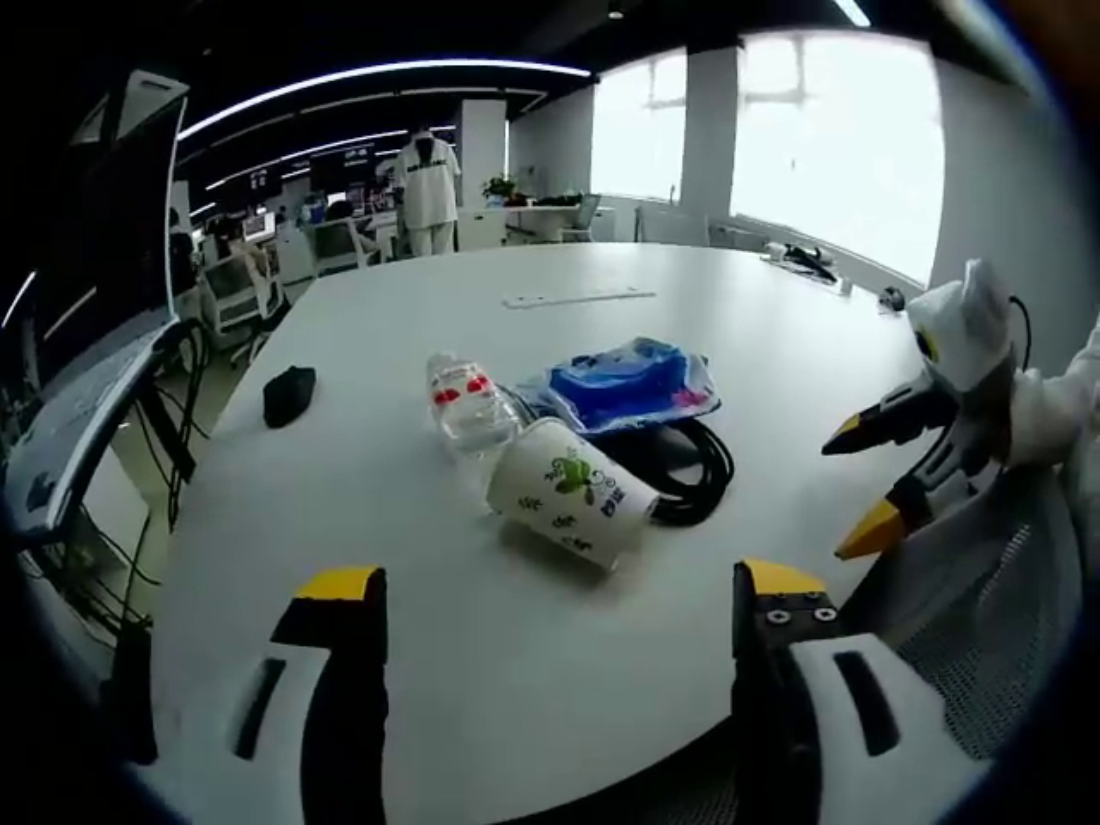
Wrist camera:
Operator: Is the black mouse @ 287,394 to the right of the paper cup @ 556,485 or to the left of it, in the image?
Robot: left
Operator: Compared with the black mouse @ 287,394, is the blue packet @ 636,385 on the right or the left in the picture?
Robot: right
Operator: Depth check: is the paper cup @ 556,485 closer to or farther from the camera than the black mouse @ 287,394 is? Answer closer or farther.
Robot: closer
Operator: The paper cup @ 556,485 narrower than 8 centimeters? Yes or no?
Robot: Yes
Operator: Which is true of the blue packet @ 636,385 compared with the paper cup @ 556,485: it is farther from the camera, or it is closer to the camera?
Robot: farther
